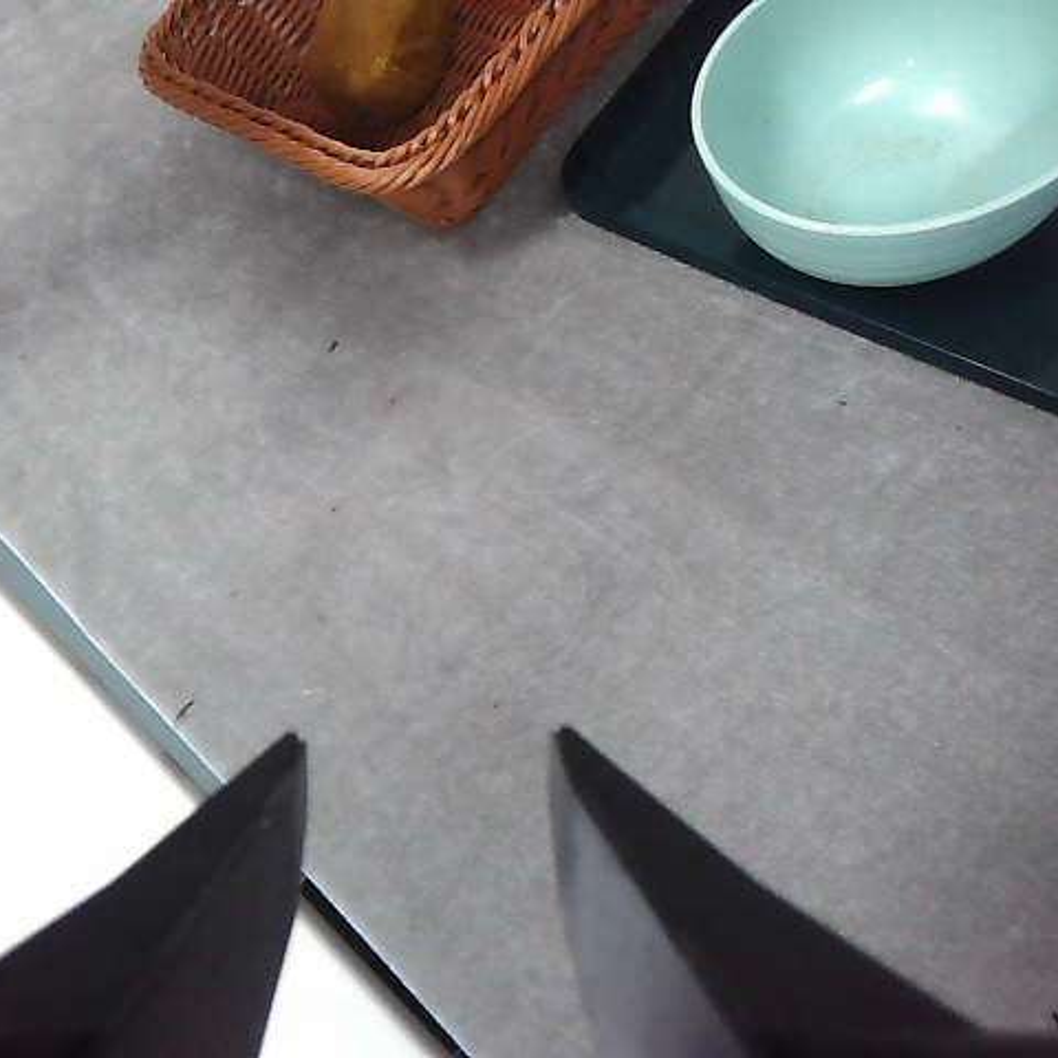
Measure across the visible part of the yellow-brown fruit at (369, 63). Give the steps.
True size ≈ 5.9 cm
Opposite edges: (305, 63), (444, 63)
Size in the image = 444 - 305 = 139 px
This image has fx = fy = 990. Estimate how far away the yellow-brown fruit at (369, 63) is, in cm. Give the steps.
Distance = focal length * true size / size in the image = 990 * 5.9 / 139 = 42.0 cm
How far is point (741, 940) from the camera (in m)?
0.08
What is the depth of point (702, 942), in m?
0.08
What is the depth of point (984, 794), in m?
0.26
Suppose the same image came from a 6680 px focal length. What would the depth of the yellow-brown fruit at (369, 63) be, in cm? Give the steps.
Distance = focal length * true size / size in the image = 6680 * 5.9 / 139 = 283.5 cm
